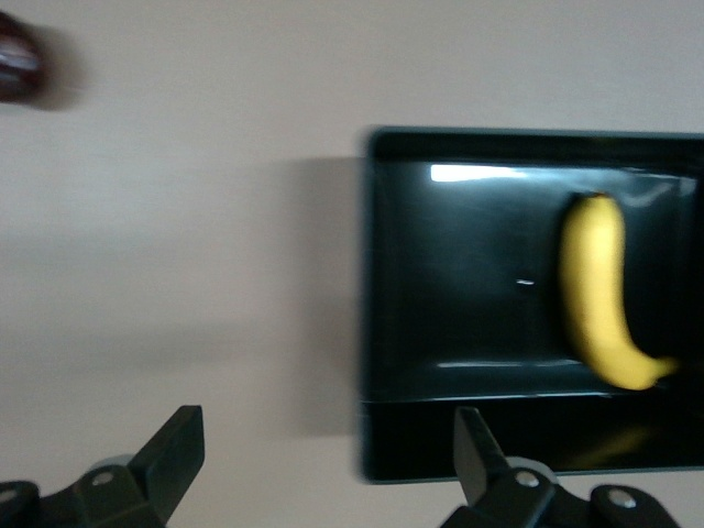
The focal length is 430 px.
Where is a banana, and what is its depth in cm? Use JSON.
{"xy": [592, 248], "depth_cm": 35.0}
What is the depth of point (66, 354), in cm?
36.6
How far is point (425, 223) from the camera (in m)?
0.369
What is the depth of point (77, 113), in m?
0.333
